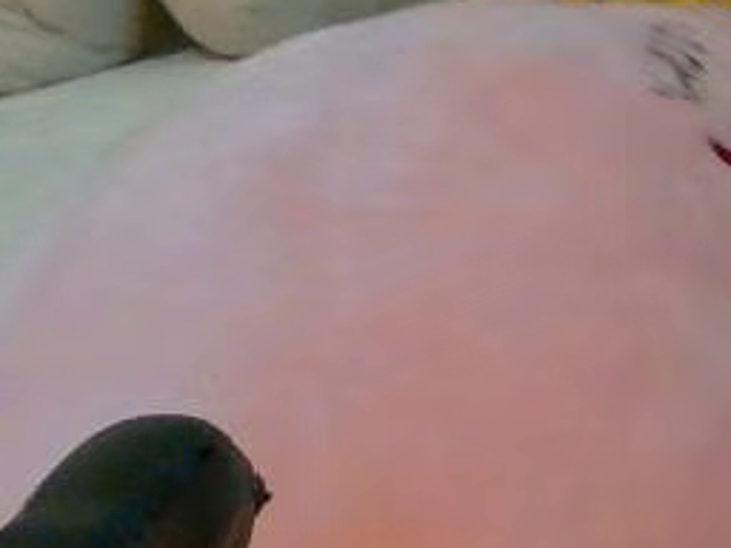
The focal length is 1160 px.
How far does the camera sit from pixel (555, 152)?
22.8 cm
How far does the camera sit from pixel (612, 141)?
23.2 cm
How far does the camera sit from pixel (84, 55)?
117.2 cm
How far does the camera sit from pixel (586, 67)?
26.6 cm
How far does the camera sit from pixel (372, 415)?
16.7 cm
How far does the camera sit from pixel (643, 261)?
19.3 cm
